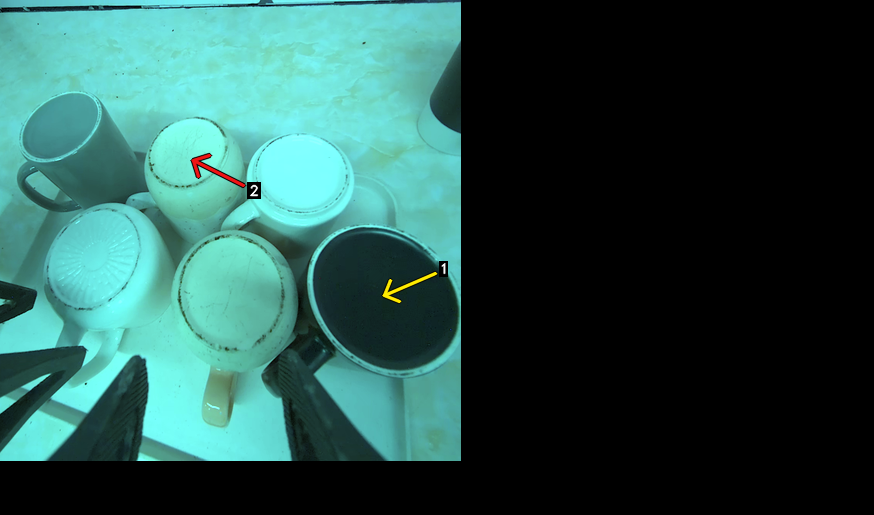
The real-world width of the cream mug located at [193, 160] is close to 3 inches.
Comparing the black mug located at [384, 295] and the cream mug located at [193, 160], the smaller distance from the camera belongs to the black mug.
